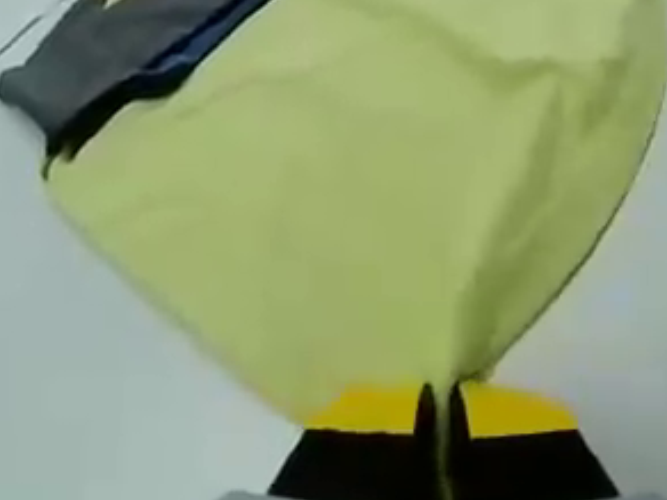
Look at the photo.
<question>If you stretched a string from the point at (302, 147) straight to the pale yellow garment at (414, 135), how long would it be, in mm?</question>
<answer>43 millimeters</answer>
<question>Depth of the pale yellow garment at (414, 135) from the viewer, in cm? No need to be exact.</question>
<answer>17 centimeters</answer>
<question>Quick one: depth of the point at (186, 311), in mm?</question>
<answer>155 millimeters</answer>
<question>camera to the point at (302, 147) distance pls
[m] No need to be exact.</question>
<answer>0.18 meters</answer>
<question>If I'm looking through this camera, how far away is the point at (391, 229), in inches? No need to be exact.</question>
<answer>6 inches</answer>
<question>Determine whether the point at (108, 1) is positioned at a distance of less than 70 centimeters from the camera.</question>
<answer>yep</answer>
